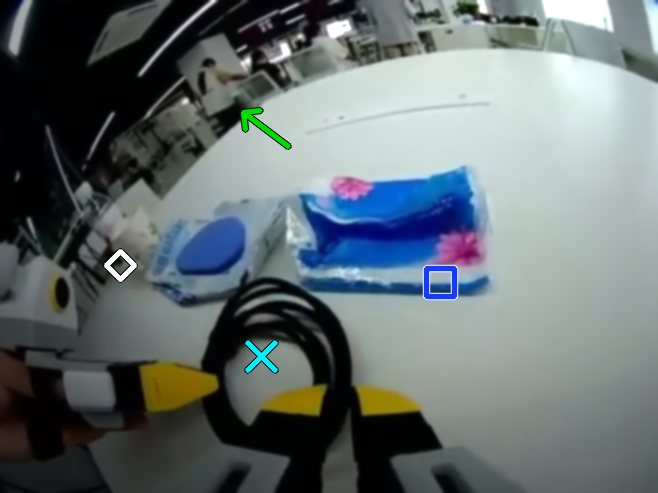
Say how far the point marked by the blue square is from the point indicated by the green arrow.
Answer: Roughly 127.4 inches.
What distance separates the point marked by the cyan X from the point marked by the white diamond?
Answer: It comes to 20.0 inches.
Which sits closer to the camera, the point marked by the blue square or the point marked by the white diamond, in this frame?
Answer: The point marked by the blue square, by the look of it.
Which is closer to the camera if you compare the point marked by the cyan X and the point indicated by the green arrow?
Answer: Closer: the point marked by the cyan X
